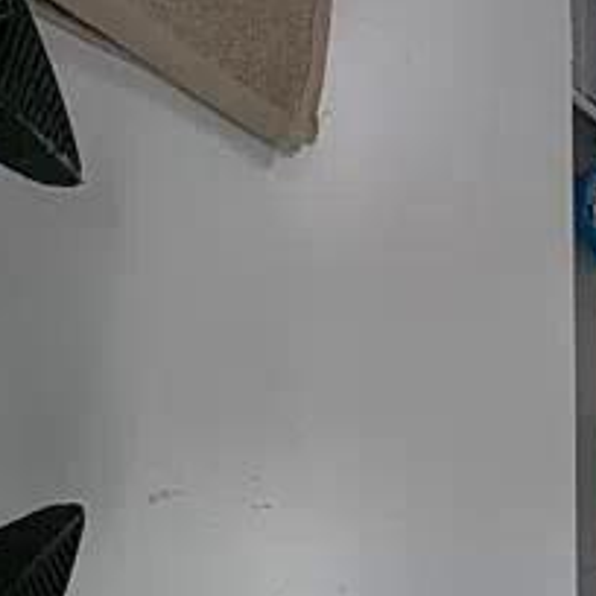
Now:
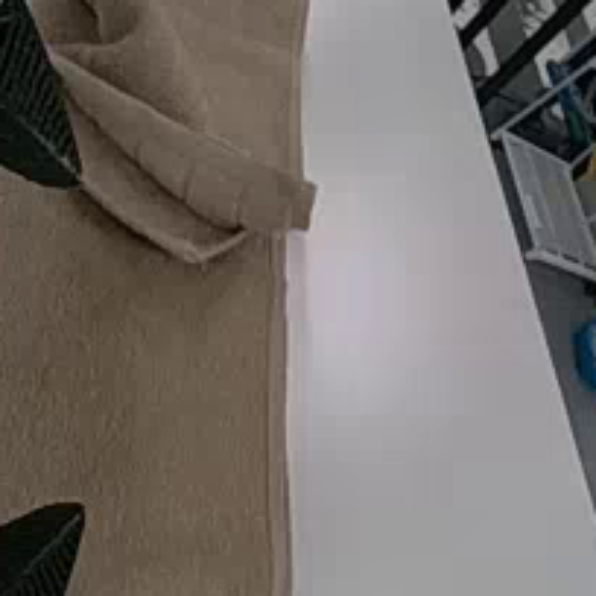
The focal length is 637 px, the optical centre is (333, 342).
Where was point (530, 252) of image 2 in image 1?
hidden
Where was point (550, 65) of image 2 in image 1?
out of view
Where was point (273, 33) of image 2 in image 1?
out of view
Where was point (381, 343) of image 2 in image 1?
out of view
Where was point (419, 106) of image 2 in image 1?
out of view
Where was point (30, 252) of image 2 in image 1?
out of view
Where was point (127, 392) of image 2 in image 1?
out of view
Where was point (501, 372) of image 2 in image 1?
[524, 42]
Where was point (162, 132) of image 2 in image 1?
out of view
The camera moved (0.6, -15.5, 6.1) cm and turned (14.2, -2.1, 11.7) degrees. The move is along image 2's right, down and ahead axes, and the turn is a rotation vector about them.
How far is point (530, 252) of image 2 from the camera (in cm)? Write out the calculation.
In image 1: hidden, so can't triangulate
Depth ≈ 210.1 cm
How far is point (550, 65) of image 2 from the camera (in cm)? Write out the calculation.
In image 1: out of view, so can't triangulate
Depth ≈ 279.2 cm
